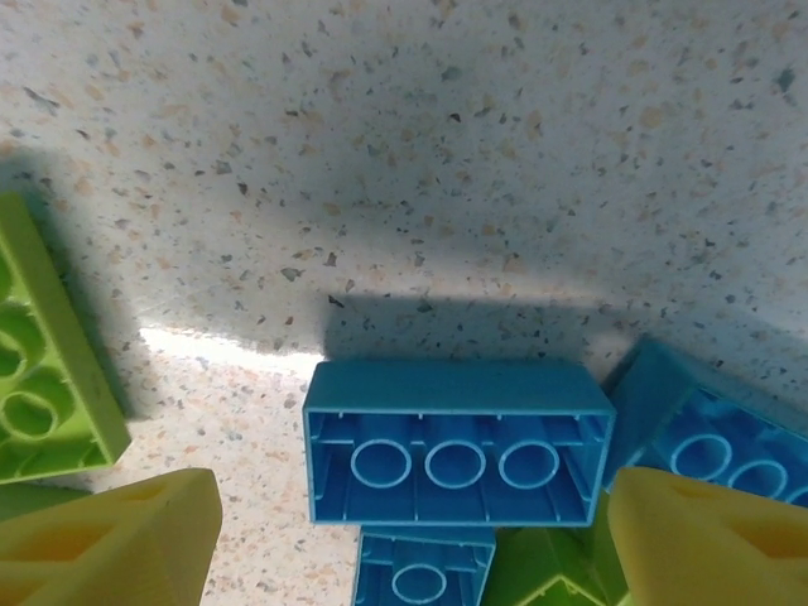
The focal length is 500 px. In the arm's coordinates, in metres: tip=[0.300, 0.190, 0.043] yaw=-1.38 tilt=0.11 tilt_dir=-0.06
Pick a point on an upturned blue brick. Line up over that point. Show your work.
Upturned blue brick: at (455, 436)
Going straight down, the gripper lands at: (411, 447)
Error right in the image ≈ 0.010 m
Error up in the image ≈ 0.002 m
Image right, in the arm's axes = (cos(yaw), sin(yaw)) = (cos(-1.38), sin(-1.38)) = (0.190, -0.982)
Image up, in the arm's axes = (-sin(yaw), cos(yaw)) = (0.982, 0.190)
Move = error right * image right + error up * image up = 0.010 * (0.190, -0.982) + 0.002 * (0.982, 0.190) = (0.004, -0.009) m
Goal = tip + move = (0.300, 0.190) + (0.004, -0.009) = (0.304, 0.181) m
Length of the move = sqrt(0.004^2 + (-0.009)^2) = 0.010 m
Lined up before moving (within 0.02 m)? 0.010 < 0.02, so yes
